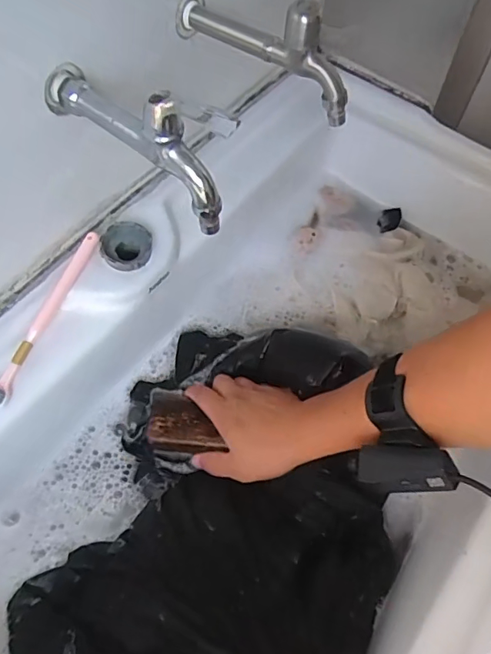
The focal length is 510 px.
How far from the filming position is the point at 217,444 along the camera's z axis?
52.3 centimetres

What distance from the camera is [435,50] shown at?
1.077 m

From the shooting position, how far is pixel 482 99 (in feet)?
2.735

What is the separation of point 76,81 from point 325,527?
44.7 cm

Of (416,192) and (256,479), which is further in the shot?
(416,192)

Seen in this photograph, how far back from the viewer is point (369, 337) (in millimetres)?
636

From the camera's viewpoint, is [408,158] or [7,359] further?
[408,158]

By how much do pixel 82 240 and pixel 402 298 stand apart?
0.400 meters

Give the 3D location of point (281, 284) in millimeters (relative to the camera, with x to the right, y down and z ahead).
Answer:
(47, -56, 660)

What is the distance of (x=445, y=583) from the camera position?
0.414m

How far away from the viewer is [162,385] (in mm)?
584

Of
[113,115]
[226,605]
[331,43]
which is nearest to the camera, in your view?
[113,115]

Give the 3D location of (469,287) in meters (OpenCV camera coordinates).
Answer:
(0.300, -0.053, 0.677)

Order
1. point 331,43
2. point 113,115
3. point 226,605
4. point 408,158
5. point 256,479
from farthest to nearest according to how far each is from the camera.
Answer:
point 331,43 > point 408,158 > point 256,479 > point 226,605 > point 113,115

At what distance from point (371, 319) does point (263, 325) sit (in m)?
0.139

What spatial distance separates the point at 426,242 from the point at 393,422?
39.8cm

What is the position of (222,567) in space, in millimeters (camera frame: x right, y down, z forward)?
(-21, 220, 462)

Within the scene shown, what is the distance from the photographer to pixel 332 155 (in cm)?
73.1

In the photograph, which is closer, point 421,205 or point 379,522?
point 379,522

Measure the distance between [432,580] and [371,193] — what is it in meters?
0.509

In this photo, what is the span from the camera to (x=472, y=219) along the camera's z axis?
0.677 meters

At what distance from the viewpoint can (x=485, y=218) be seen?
2.192 ft

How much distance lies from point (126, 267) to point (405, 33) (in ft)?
2.924
